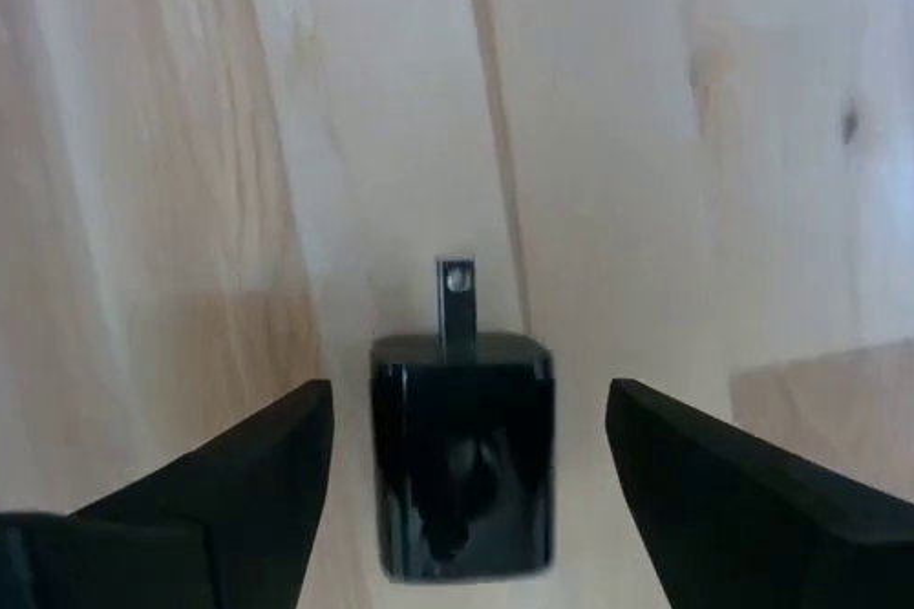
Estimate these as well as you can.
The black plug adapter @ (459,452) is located 1.3 centimetres from the end effector's fingertips.
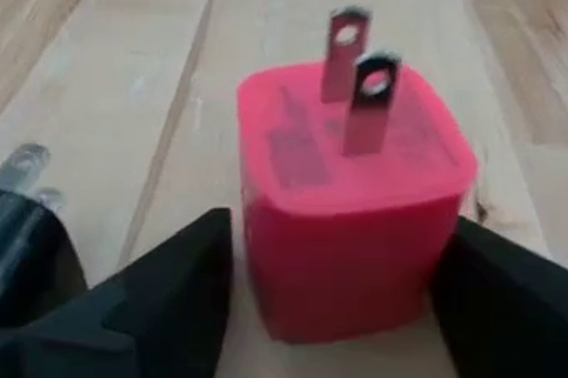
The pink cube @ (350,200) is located 3.7 centimetres from the end effector's fingertips.
